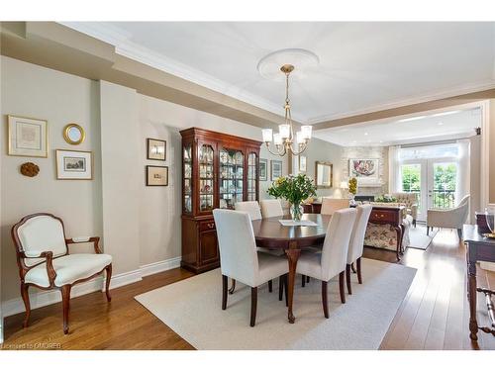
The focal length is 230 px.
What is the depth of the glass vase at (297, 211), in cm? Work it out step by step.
Endpoints: (296, 203), (296, 221)
Actual size ≈ 21.4 cm
Size in the image = 221 - 203 = 18 px
Depth = focal length · actual size / size in the image = 230 · 21.4 / 18 = 273.4 cm
